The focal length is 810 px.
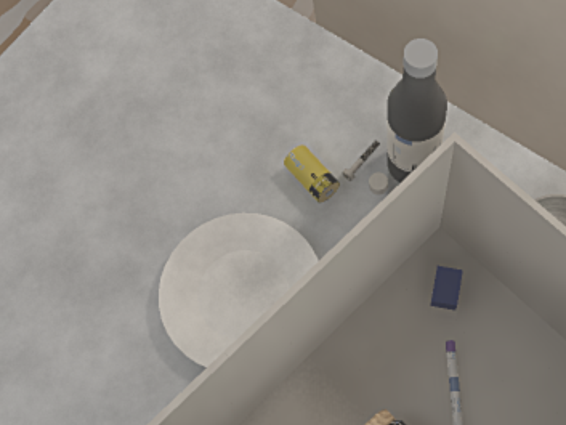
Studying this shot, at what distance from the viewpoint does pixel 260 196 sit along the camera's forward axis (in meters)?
0.931

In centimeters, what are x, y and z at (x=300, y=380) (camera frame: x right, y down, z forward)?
(1.9, 17.7, 84.7)

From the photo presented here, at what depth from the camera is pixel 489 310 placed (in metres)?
0.848

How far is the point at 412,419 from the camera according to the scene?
2.683ft

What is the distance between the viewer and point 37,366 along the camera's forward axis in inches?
35.10

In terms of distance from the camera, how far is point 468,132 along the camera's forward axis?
3.046ft

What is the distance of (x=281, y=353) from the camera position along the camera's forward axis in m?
0.761

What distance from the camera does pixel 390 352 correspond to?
846 millimetres

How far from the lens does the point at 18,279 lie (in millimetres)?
930

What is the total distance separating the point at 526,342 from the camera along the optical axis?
83.1 cm

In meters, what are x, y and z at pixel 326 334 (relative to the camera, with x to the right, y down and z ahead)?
(0.046, 0.128, 0.845)
